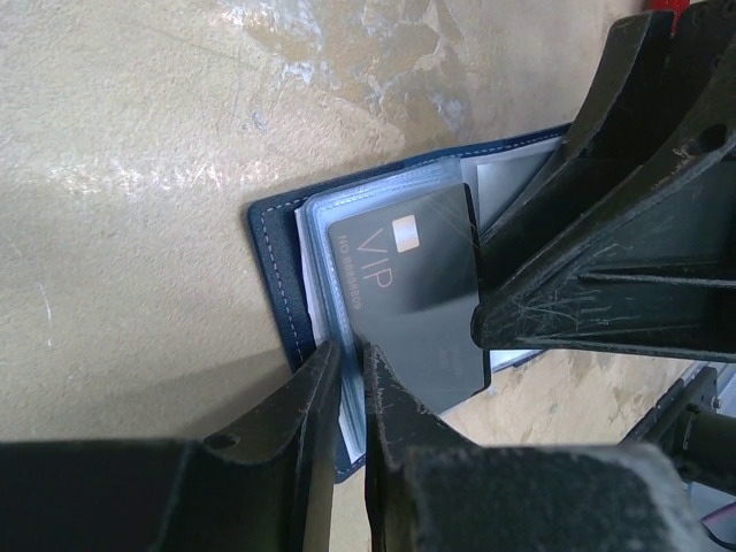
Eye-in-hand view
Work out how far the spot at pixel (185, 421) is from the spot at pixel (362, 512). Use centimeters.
8.4 centimeters
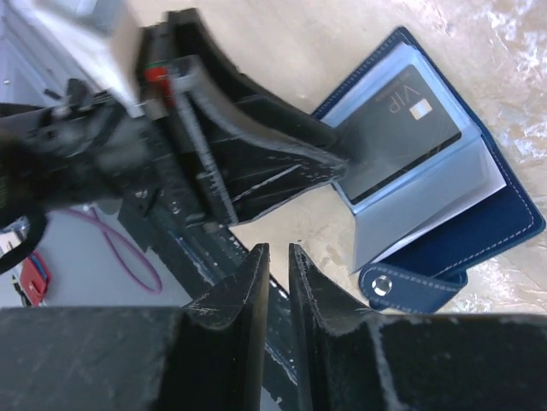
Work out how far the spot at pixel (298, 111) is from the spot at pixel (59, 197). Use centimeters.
14.6 centimeters
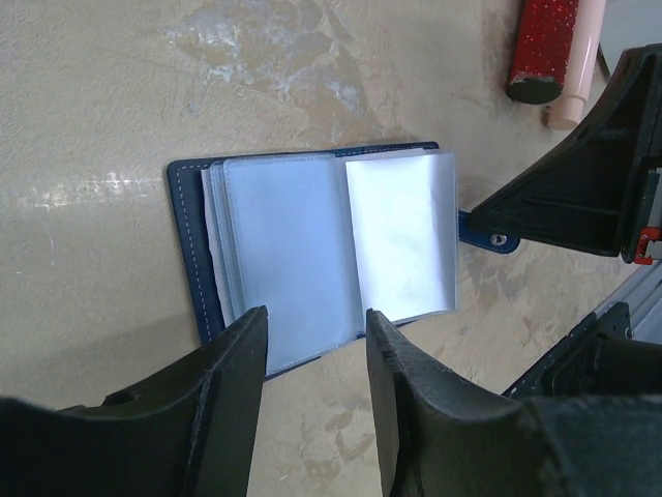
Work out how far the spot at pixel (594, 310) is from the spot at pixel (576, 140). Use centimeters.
31.0 centimeters
